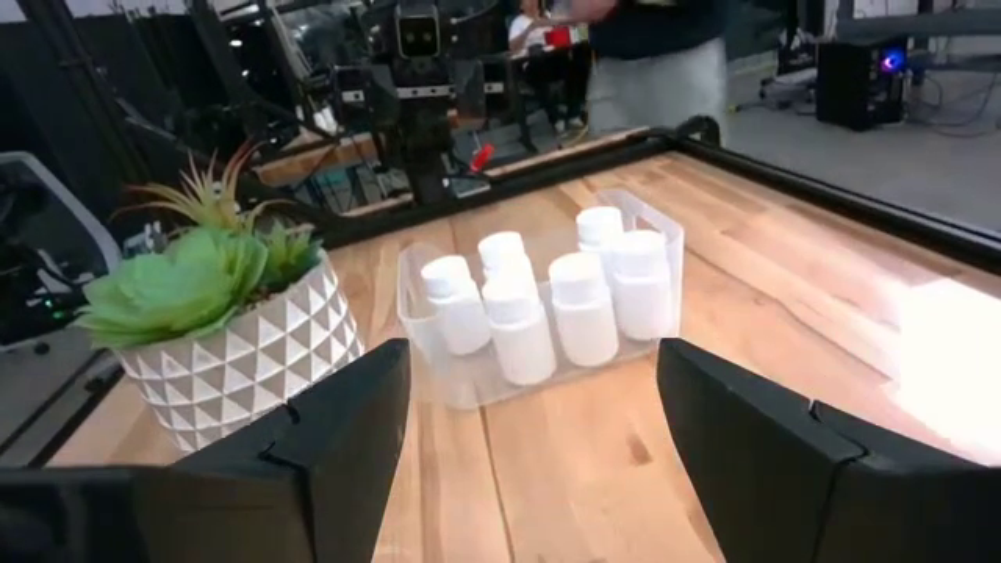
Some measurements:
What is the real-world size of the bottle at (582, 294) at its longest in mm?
77 mm
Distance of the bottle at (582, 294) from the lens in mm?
304 mm
